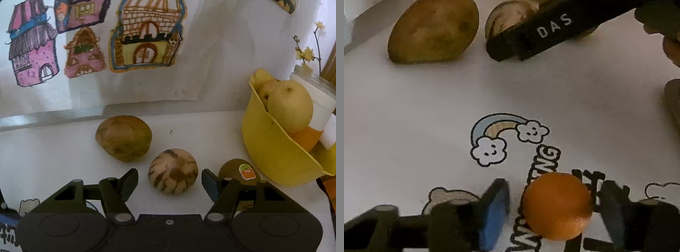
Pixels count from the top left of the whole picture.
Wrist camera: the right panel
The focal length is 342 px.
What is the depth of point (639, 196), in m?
0.196
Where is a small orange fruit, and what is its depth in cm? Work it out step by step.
Location: (558, 206)
Endpoints: (521, 206), (593, 206)
Apparent span = 593 - 521 = 72 px
Actual span ≈ 3.3 cm
Depth = focal length · actual span / apparent span = 342 · 3.3 / 72 = 15.7 cm
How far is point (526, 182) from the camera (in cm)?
18.1
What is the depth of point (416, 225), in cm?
8.9
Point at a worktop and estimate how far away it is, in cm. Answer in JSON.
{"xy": [345, 155], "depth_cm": 15.4}
